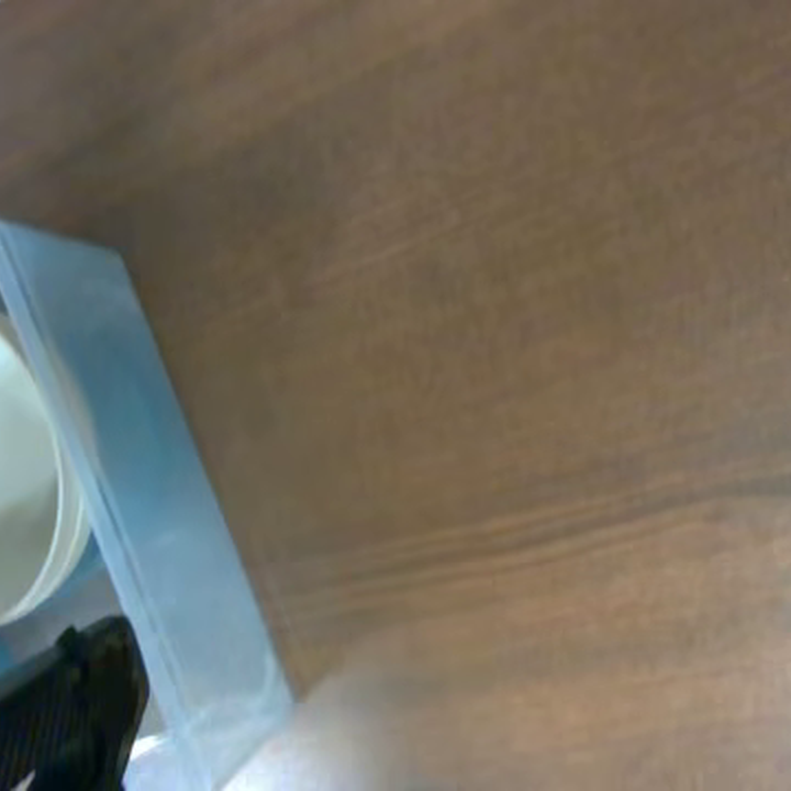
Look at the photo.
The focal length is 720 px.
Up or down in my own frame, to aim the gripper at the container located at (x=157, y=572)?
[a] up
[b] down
[b]
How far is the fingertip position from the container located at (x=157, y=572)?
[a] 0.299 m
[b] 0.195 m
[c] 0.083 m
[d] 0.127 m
[a]
